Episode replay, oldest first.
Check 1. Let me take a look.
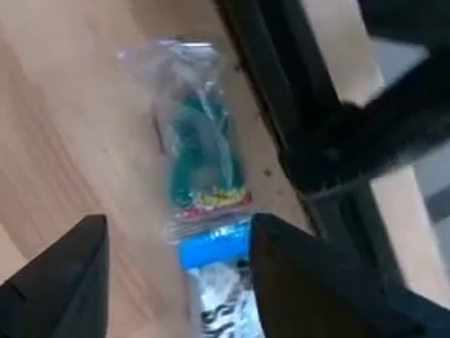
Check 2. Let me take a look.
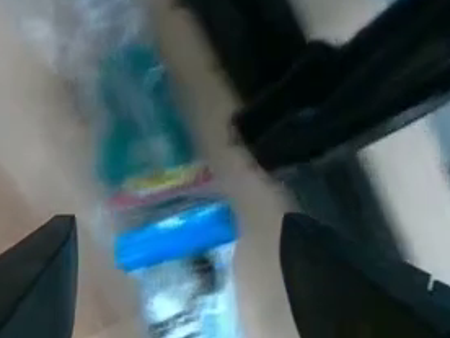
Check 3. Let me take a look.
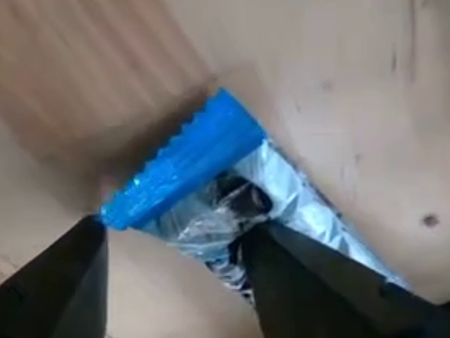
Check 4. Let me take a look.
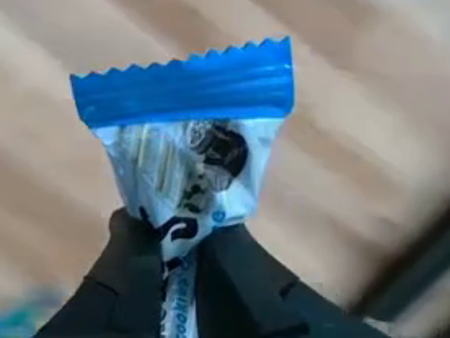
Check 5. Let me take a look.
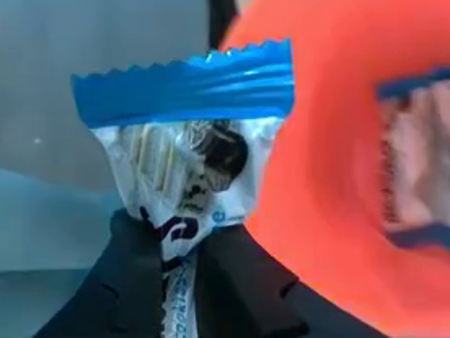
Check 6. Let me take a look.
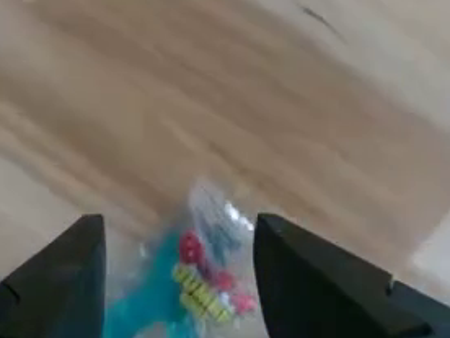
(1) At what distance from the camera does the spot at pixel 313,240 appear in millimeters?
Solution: 96 mm.
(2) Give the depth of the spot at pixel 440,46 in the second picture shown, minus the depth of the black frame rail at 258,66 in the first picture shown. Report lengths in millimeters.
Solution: -63 mm.
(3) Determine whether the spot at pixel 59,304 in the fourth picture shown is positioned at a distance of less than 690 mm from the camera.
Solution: Yes.
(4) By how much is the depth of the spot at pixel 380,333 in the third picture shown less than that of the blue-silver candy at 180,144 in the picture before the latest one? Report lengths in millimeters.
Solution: 30 mm.
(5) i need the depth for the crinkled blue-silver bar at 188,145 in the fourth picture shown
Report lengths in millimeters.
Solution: 96 mm.
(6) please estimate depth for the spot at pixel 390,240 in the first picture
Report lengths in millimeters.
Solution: 197 mm.
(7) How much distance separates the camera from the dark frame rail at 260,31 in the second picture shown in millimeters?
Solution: 122 mm.
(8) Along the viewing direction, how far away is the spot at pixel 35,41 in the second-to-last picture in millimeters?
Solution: 1719 mm.
